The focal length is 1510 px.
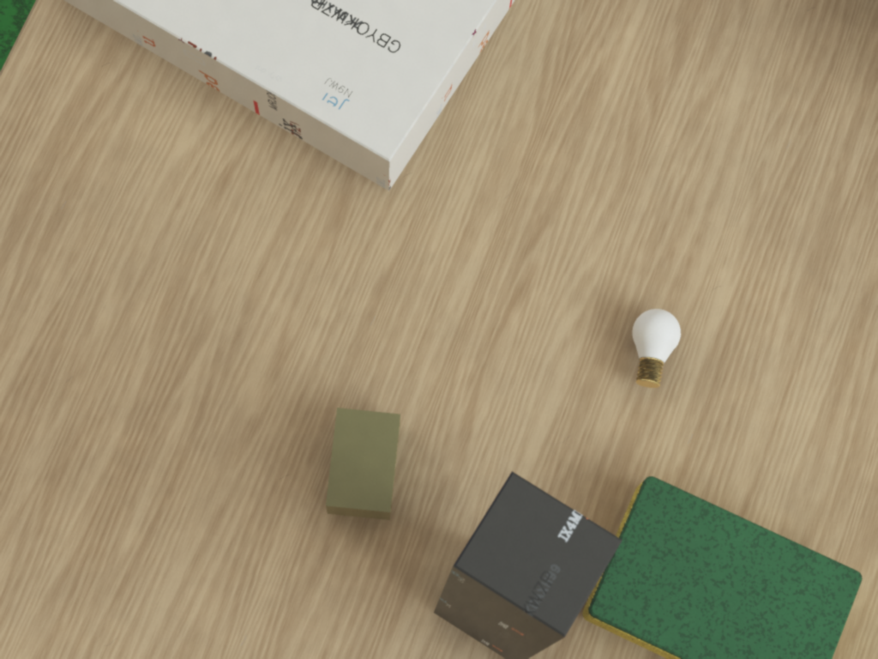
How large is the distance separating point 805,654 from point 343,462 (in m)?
0.224

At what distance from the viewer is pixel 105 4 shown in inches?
29.17

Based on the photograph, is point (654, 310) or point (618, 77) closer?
point (654, 310)

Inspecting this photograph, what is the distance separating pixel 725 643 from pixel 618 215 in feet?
0.706

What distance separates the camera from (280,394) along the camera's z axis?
721mm

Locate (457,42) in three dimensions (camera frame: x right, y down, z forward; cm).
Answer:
(0.9, -13.9, 72.9)

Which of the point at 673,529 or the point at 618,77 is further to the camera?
the point at 618,77

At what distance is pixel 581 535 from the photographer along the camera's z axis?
52.1cm

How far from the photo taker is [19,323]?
725 mm

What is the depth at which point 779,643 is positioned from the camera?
2.205 feet

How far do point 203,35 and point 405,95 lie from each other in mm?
101

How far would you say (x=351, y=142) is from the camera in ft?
2.355

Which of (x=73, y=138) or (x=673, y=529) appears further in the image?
(x=73, y=138)

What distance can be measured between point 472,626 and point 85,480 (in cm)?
19.7

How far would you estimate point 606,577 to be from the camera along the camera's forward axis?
0.677m

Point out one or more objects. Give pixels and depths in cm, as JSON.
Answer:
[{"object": "box", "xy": [525, 571], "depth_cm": 51.6}, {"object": "sponge", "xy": [717, 584], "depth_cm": 67.8}]

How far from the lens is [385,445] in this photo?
692mm

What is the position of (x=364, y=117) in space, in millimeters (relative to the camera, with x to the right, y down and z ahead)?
(-35, -100, 717)
